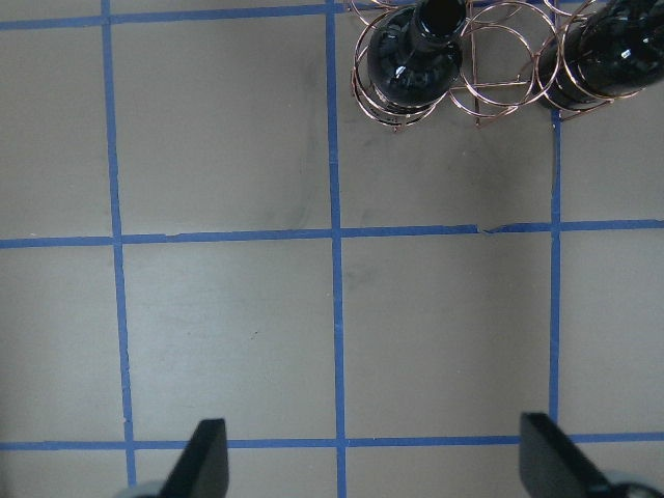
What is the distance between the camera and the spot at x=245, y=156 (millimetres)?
527 millimetres
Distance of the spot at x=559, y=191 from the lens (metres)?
0.520 metres
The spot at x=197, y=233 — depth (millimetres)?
536 millimetres
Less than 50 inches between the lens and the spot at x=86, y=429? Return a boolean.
True
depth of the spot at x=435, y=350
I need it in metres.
0.538 metres
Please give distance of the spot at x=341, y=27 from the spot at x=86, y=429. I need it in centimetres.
54.0 centimetres
